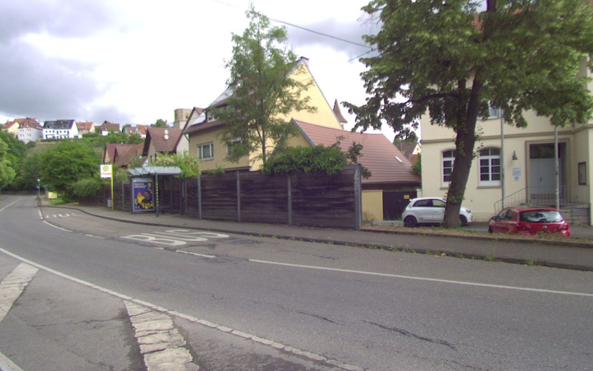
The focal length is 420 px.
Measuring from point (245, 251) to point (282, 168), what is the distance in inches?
200

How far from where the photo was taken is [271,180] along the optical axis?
16.1 meters

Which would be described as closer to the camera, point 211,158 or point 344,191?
point 344,191

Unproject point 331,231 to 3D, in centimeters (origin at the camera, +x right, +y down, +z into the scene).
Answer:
(112, 145, 1366)

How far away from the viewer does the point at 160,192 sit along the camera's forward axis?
86.9ft

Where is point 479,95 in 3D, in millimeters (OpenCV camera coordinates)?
(5703, -2726, 13306)

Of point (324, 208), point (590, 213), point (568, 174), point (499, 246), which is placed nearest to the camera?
point (499, 246)

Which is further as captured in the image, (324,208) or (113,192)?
(113,192)

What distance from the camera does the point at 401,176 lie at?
111 feet

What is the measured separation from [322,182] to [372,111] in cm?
310

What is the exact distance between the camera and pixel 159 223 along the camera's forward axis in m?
18.7

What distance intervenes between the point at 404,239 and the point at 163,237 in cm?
822

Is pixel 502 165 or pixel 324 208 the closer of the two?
pixel 324 208

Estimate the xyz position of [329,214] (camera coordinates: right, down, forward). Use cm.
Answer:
(110, 96, 1419)

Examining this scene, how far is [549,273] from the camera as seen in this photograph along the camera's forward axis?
23.9ft

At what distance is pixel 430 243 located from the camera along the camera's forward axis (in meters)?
10.3

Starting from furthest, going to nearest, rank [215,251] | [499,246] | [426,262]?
1. [215,251]
2. [499,246]
3. [426,262]

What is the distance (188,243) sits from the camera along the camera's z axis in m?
12.7

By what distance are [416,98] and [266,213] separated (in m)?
6.88

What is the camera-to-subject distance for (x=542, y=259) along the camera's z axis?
7999mm

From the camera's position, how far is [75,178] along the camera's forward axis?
47389 mm

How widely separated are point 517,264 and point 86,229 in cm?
1776

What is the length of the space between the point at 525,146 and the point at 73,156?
44.7 meters
